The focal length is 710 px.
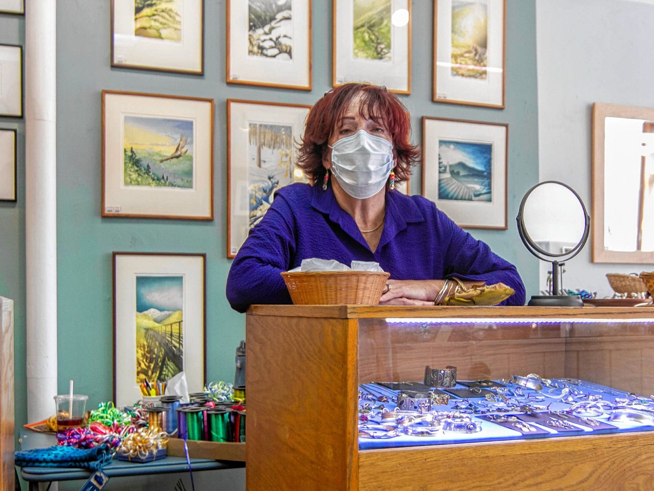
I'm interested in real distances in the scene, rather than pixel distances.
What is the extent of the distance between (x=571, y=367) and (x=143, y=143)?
253cm

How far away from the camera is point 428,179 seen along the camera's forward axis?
4.04m

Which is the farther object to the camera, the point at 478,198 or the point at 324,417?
the point at 478,198

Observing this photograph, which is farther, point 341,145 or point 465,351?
point 341,145

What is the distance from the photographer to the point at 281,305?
69.9 inches

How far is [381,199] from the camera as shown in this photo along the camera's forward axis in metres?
2.61

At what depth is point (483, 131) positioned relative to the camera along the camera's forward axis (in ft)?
13.6

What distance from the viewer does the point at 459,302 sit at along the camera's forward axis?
67.6 inches

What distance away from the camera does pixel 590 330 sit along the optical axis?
1743 millimetres

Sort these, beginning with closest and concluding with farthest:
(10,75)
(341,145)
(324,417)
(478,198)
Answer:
(324,417) < (341,145) < (10,75) < (478,198)

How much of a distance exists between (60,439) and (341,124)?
5.34 feet

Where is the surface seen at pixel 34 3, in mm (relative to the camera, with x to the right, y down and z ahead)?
(-1371, -1138, 3420)

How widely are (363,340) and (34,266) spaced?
7.90ft

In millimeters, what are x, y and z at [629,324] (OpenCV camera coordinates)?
(771, 201, 1781)

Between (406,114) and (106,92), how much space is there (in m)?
1.68

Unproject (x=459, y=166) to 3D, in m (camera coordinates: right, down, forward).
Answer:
(0.77, -0.46, 4.10)

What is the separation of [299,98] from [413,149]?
130 cm

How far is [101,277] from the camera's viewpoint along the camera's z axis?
3543mm

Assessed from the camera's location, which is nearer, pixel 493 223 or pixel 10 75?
pixel 10 75

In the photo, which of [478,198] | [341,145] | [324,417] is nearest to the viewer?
[324,417]

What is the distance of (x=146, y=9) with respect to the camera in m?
3.64

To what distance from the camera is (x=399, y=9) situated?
4024mm

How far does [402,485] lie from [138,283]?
7.86 ft
